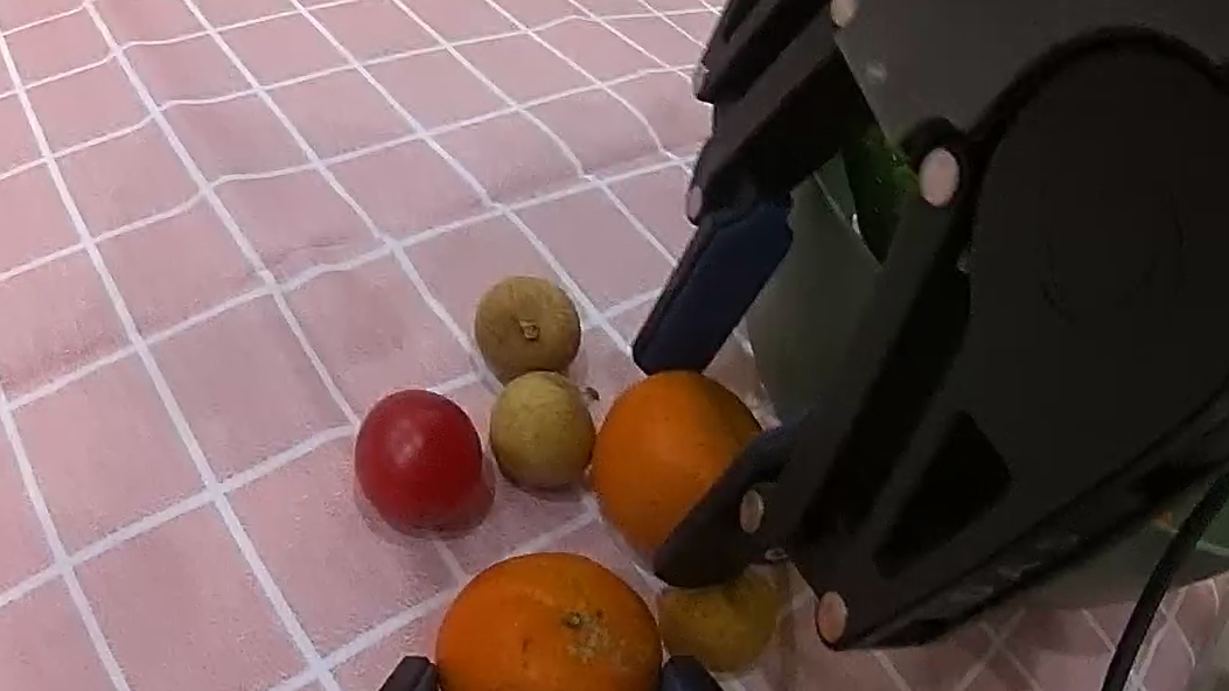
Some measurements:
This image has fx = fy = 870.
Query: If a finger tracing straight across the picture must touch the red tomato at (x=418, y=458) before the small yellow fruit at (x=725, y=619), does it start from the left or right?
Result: Left
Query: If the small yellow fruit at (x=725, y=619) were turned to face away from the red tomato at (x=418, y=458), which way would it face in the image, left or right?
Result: Right
